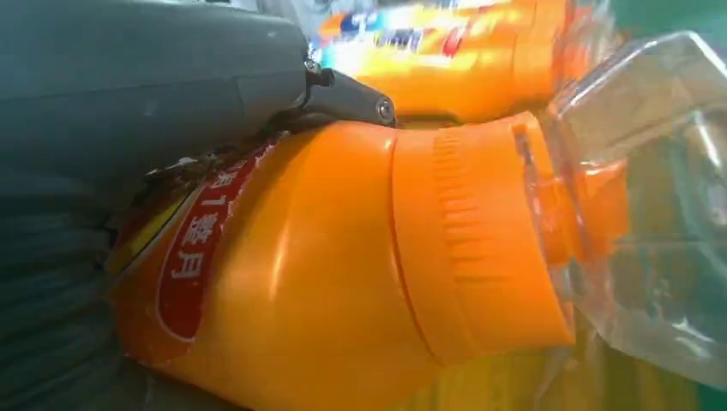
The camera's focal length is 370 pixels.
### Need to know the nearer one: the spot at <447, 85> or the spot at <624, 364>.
spot at <624, 364>

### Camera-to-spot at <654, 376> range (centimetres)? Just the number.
12.3

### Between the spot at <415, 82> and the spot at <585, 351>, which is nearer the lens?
spot at <585, 351>

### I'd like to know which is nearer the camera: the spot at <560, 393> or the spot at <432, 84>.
spot at <560, 393>

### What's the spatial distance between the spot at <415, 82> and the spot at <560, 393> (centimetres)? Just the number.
18.3

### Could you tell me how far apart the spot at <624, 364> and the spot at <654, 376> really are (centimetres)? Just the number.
0.9

